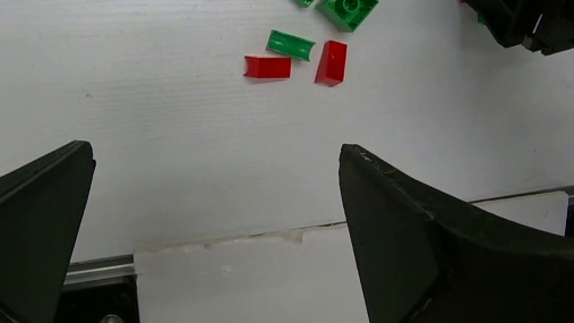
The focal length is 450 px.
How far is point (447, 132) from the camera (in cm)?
39.5
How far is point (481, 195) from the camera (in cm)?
41.2
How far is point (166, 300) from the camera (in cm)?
37.2
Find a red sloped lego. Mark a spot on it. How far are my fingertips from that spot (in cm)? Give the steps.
Where the fingertips would meet: at (213, 153), depth ~ 14.9 cm
Red sloped lego: at (332, 69), depth ~ 35.0 cm
Ahead = object depth - fingertip depth = 35.0 - 14.9 = 20.1 cm
Right of the fingertips ~ 8.6 cm
Down from the fingertips ~ -4.3 cm
Distance = sqrt(ahead**2 + right**2 + down**2) = sqrt(20.1**2 + 8.6**2 + (-4.3)**2) = 22.3 cm
